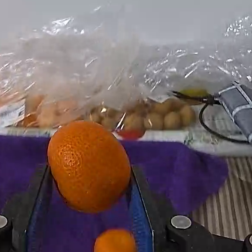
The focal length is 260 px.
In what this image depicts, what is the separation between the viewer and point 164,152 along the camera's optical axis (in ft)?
0.947

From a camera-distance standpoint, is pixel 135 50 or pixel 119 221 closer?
pixel 119 221

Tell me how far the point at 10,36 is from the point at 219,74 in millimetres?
336

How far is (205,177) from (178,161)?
0.120ft

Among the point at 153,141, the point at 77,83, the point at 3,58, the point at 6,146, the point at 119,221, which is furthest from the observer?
the point at 3,58

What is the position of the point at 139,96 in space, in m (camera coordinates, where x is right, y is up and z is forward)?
(0.020, 0.040, 0.358)

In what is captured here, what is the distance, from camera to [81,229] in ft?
0.815

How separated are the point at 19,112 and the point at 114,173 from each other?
0.320 metres

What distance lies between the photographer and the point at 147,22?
1.212ft

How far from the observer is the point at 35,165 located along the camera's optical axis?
1.055 feet

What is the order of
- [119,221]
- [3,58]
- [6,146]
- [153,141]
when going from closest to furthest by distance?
[119,221], [153,141], [6,146], [3,58]

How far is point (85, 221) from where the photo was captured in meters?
0.256

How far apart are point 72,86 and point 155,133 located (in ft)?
0.465

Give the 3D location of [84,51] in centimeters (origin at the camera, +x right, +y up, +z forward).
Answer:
(-5.9, 10.6, 36.2)

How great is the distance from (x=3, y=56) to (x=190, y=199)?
1.216ft

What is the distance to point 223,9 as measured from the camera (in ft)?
1.143

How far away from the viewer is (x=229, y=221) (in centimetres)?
24.6

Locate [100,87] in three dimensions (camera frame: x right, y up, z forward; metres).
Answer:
(-0.035, 0.052, 0.360)

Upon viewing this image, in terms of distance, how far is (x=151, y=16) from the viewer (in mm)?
364

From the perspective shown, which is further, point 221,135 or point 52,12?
point 52,12

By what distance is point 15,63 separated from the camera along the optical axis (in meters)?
0.391

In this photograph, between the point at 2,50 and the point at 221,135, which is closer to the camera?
the point at 221,135

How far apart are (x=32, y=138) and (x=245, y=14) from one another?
35.7cm
